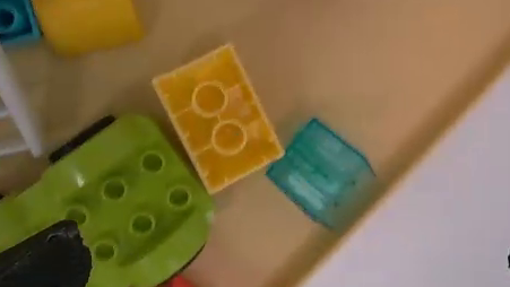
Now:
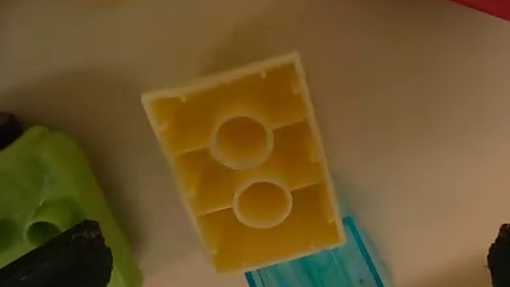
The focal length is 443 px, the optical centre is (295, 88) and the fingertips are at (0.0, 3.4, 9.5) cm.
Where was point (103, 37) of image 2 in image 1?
[140, 62]
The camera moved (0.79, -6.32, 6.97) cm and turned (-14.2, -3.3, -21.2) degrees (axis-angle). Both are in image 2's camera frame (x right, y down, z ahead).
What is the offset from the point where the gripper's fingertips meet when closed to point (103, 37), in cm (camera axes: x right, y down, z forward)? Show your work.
In image 1: (140, 62)
Lens distortion: small
With the camera's turn undone = (140, 62) rotated by (14.2, 3.3, 21.2) degrees = (200, -102)
Shift in y = -102 - 37 = -139 px
Pixels from centre = -102 - 88 = -190 px
Depth = (focal length * move down - pixels from centre * move ahead) / shift = (443 * (-6.32) - (-190) * 6.97) / (-139) = (-2799.76 - (-1324.3)) / (-139) = -1475.46 / (-139) = 10.6 cm
Right of the camera = (x - centre x) * depth / focal length = (103 - 295) * 10.6 / 443 = -4.6 cm
Down from the camera = (y - centre y) * depth / focal length = (37 - 88) * 10.6 / 443 = -1.2 cm
From the fingertips = (right, down, depth) - fingertips = (-4.6, -1.2, 10.6) - (0.0, 3.4, 9.5) = (-4.6, -4.6, 1.1) cm
Would the fingertips close on that exact spot? no
